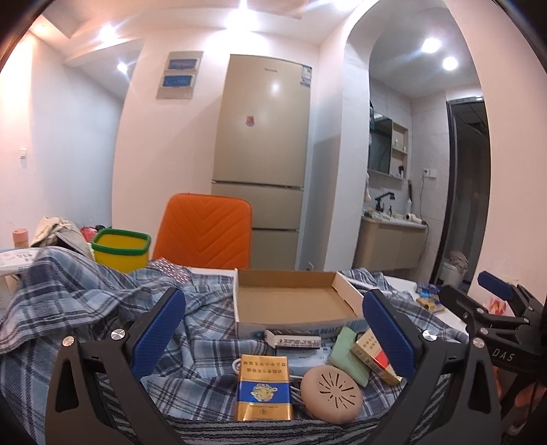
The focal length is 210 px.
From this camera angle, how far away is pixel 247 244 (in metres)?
0.683

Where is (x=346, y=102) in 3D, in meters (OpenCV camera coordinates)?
(0.511, -0.866, 1.200)

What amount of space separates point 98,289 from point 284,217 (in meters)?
1.077

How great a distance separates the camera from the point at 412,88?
1.523 meters

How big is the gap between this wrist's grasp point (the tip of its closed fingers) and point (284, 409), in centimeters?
14.3

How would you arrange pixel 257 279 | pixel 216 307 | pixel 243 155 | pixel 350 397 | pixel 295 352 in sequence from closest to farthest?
pixel 350 397
pixel 295 352
pixel 216 307
pixel 257 279
pixel 243 155

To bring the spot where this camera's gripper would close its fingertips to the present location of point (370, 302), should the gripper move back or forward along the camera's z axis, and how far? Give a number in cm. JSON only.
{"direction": "back", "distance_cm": 3.3}

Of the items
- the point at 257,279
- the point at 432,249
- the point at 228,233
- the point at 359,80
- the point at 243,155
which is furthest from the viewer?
the point at 432,249

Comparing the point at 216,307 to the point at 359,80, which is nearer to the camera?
the point at 216,307

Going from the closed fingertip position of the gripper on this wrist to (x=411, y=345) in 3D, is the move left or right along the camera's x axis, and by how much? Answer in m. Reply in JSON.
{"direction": "right", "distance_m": 0.053}

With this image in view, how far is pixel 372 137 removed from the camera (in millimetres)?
1696

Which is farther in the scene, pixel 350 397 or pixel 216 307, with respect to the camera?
pixel 216 307

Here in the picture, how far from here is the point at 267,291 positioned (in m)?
0.435

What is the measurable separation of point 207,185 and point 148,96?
97.1 cm

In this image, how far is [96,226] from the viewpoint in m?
2.217

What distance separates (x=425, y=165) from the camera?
5.563 feet

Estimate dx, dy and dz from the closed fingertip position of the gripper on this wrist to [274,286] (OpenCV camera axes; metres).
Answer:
(0.004, 0.095, 0.327)

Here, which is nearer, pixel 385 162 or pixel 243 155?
pixel 243 155

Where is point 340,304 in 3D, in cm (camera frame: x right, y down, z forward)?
(14.4, 16.1, 40.9)

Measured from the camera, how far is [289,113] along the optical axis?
107.6 cm

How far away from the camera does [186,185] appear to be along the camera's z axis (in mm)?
1506

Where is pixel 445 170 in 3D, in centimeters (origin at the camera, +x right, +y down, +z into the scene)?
(167.0, -55.7, 145.6)

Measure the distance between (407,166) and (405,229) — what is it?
0.846 metres

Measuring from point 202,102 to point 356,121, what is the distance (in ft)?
3.862

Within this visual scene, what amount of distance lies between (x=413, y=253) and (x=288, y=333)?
6.091 ft

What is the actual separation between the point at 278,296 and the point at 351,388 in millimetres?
260

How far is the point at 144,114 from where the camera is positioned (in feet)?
4.232
